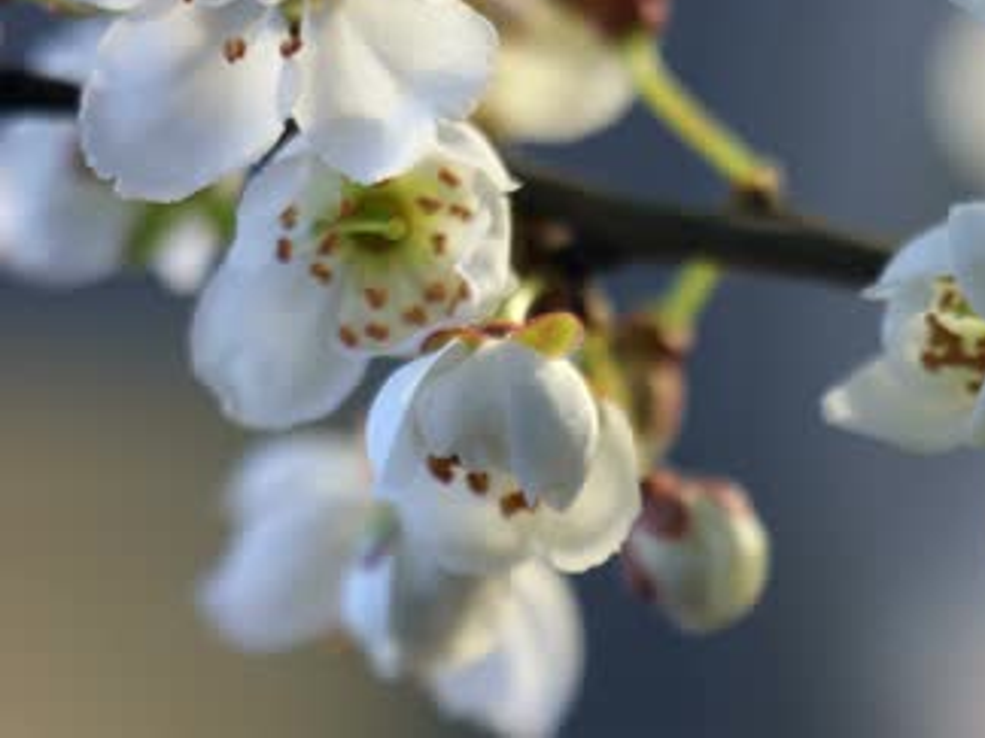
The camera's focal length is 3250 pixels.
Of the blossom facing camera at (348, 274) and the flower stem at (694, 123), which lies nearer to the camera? blossom facing camera
